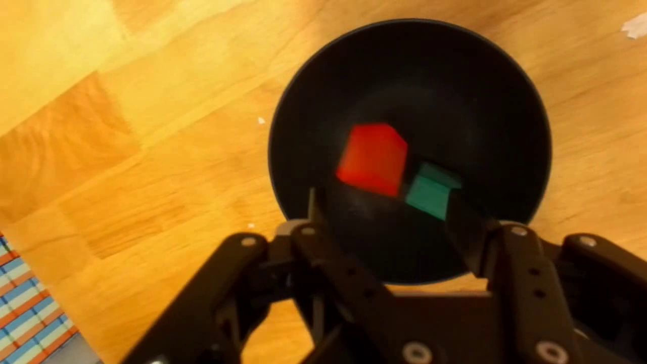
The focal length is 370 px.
What's the z-distance of the spot at pixel (155, 195) from the camera? A rough figure will do. Tell me briefly.
0.35 m or so.

Quick one: the dark green block at (430, 196) or the spot at pixel (292, 344), which is farther out from the camera? Answer in a sentence.
It's the spot at pixel (292, 344).

What's the distance to the red block at (374, 160) from the camera position? A rough figure will do. Tell me briefly.
0.24 m, roughly.

